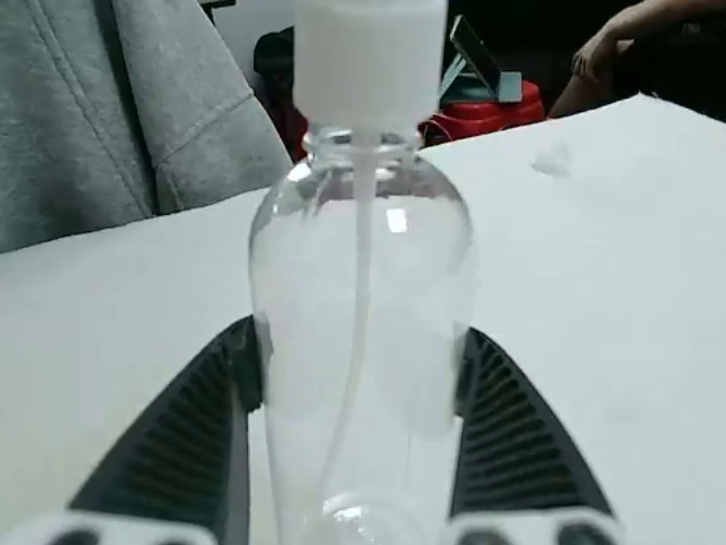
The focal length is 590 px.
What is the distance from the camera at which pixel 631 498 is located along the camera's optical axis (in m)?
0.189

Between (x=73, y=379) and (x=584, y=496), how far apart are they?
9.40 inches

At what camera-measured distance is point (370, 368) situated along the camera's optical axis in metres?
0.117

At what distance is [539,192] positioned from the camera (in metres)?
0.393

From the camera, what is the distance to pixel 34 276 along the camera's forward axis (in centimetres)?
34.2

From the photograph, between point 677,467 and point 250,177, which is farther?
point 250,177

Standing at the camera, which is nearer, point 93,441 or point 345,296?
point 345,296

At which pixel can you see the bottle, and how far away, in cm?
(359, 265), 10.8 cm

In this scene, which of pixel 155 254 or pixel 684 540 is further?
pixel 155 254

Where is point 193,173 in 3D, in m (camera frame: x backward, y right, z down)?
(-0.364, -0.103, -0.060)

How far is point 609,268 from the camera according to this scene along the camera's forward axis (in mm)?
307

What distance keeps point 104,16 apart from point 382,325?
0.934 feet

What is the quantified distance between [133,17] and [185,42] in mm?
34

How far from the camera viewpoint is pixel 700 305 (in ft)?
0.900

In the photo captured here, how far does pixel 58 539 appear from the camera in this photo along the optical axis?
2.94 inches

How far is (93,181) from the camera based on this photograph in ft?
1.124

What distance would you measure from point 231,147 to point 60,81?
0.101 metres

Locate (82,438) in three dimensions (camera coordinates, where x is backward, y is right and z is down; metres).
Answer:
(-0.231, -0.108, 0.064)
